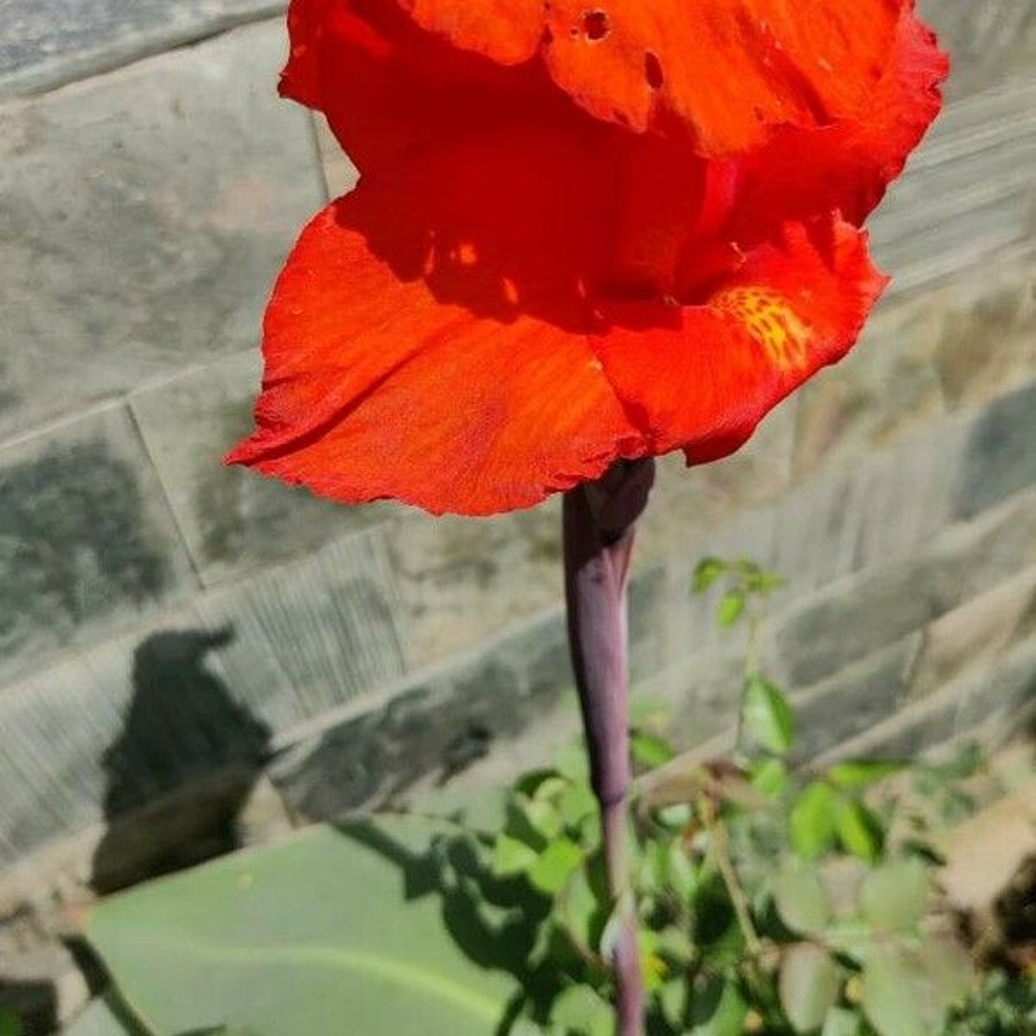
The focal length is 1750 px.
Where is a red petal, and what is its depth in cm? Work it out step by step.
Location: (446, 335)
Edges: (325, 494), (591, 149)
Apparent size = sqrt((591 - 325)^2 + (494 - 149)^2) = 436 px
True size: about 7.0 cm
Distance from the camera = focal length * true size / apparent size = 1750 * 7.0 / 436 = 28.1 cm
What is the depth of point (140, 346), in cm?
40.7
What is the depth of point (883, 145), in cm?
28.7
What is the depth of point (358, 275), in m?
0.28
